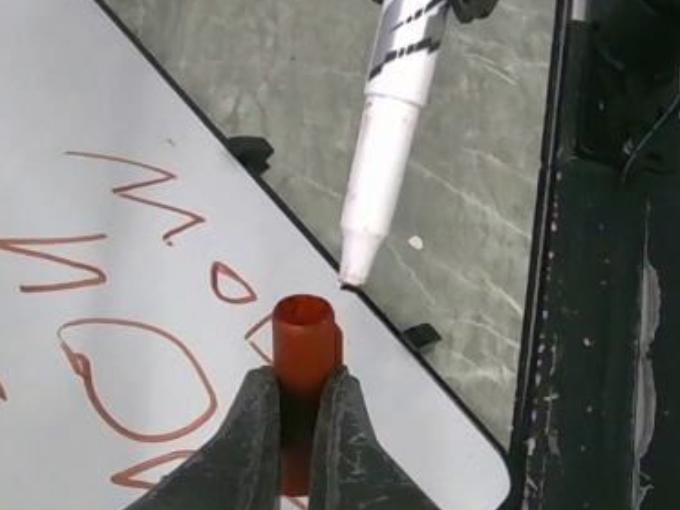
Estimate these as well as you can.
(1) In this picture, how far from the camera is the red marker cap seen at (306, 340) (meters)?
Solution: approximately 0.133 m
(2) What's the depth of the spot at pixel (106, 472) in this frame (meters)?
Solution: approximately 0.284 m
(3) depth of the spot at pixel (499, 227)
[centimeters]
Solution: approximately 50.3 cm
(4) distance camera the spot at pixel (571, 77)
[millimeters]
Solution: approximately 558 mm
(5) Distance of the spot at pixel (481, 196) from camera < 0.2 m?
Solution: nope
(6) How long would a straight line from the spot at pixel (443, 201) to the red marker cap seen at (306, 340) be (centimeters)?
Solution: approximately 38.1 cm
